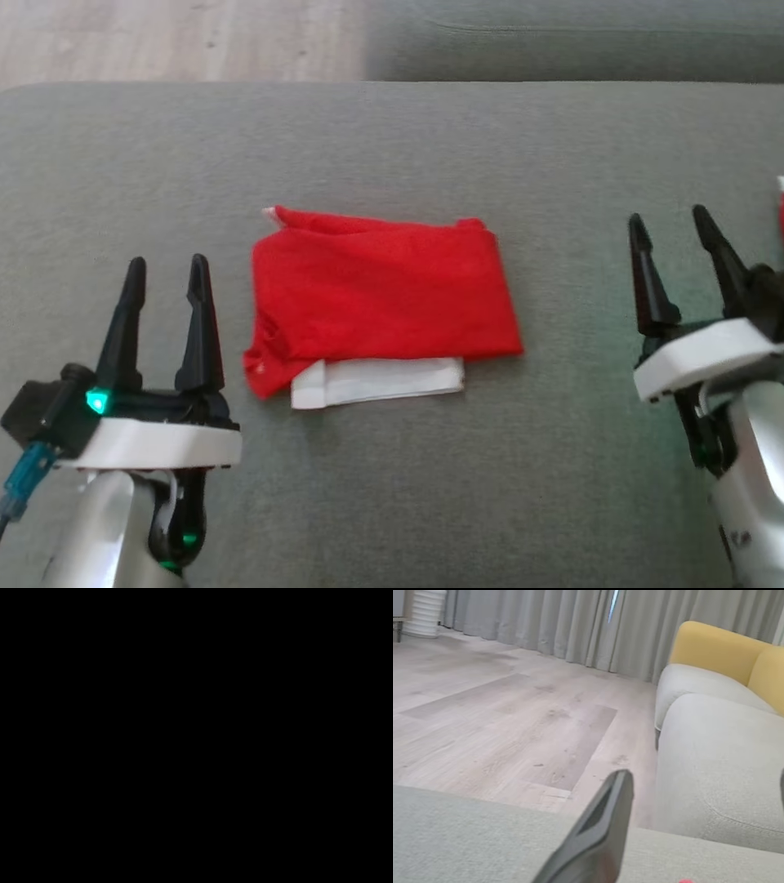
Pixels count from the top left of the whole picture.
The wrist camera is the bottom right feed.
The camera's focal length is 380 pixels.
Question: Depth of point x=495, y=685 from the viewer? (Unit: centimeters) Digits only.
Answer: 233

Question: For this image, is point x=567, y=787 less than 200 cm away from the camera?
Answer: yes

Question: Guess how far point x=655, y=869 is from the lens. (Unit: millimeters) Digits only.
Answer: 339

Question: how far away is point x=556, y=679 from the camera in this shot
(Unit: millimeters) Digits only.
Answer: 2863

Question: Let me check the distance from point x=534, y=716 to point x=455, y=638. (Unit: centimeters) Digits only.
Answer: 181

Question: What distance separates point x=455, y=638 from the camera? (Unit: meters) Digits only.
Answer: 3.44

